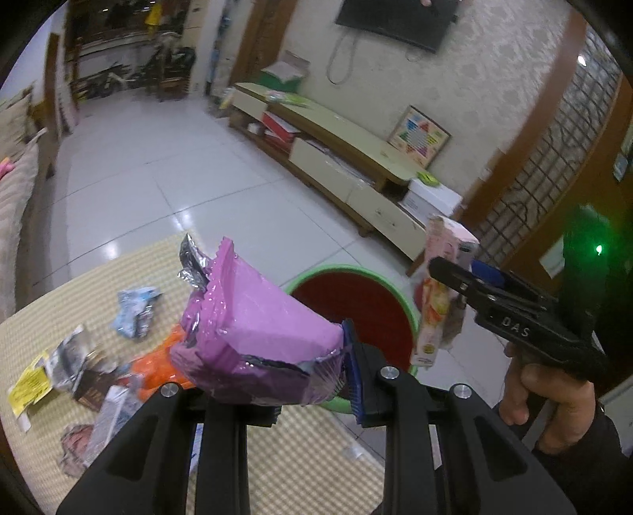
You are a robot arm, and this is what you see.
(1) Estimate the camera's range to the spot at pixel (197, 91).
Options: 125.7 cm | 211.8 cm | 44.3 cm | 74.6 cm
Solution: 211.8 cm
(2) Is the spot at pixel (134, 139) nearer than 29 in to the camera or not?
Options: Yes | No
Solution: No
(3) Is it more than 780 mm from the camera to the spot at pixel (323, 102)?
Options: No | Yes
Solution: Yes
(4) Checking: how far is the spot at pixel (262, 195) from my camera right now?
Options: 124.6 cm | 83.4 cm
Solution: 124.6 cm
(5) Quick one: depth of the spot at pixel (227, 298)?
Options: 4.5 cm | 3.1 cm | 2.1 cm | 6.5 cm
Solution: 6.5 cm
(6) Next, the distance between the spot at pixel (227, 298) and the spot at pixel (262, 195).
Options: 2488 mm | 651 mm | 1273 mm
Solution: 1273 mm
